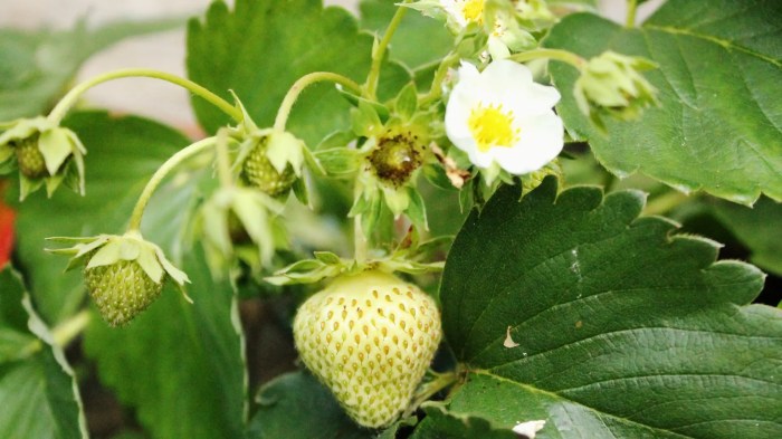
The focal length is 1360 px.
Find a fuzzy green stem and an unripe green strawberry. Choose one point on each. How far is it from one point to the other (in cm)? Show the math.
Fuzzy green stem: at (142, 73), depth ≈ 26.5 cm
Unripe green strawberry: at (369, 342), depth ≈ 25.8 cm
Offset in the image plane ≈ 6.8 cm
Depth offset = 26.5 - 25.8 = 0.7 cm
Distance = sqrt(offset in the image plane^2 + depth offset^2) = sqrt(6.8^2 + 0.7^2) = 6.8 cm
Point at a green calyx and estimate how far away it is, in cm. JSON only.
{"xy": [121, 273], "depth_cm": 25.5}
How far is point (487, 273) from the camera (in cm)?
27.2
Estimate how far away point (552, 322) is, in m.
0.27
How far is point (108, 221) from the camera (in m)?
0.35
